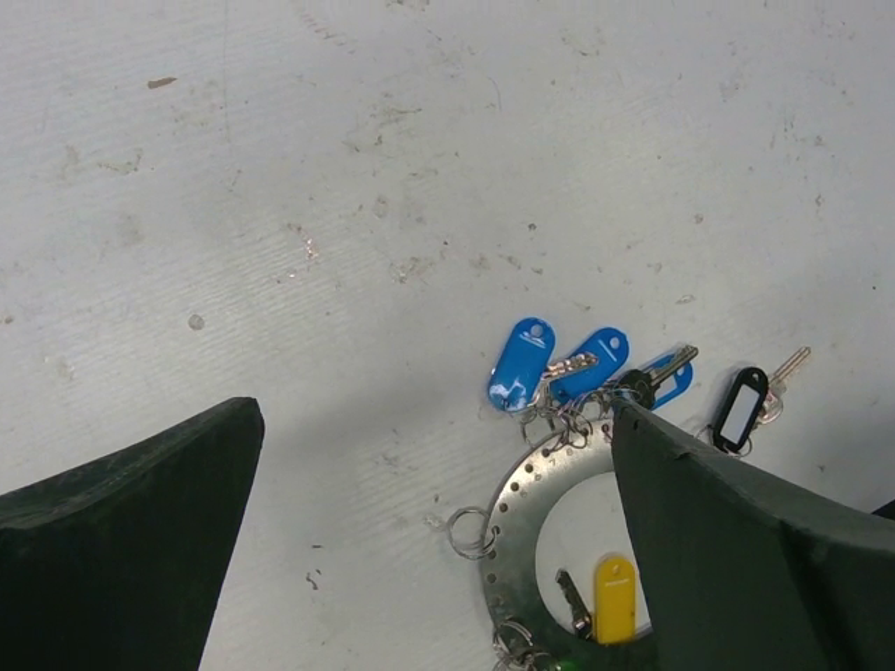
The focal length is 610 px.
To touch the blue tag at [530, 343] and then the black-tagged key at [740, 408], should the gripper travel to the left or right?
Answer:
Right
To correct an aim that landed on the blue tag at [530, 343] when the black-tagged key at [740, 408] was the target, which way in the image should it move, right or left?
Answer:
Right
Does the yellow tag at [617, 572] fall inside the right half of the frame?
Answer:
Yes
